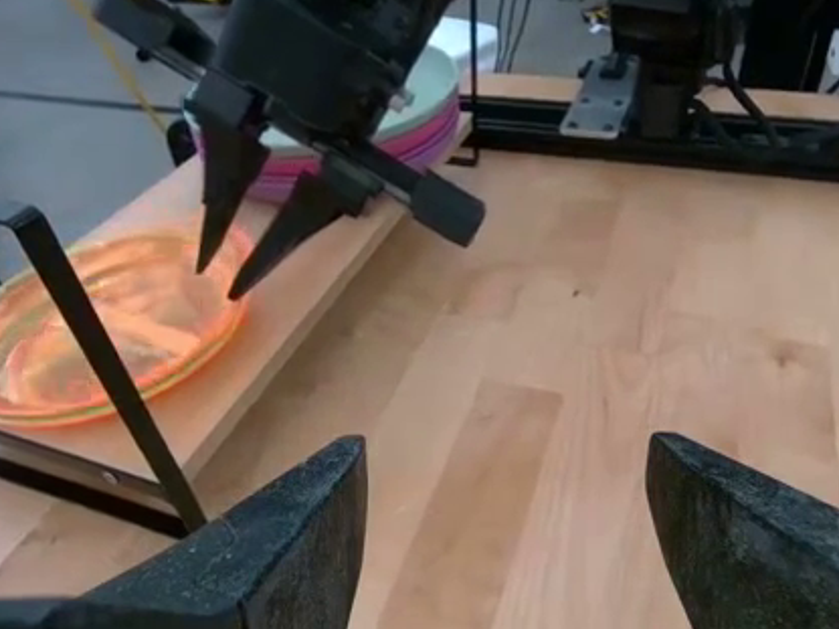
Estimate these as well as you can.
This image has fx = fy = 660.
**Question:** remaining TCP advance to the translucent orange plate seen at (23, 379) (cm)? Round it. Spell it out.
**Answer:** twenty-one centimetres

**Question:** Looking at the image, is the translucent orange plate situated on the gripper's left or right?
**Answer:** left

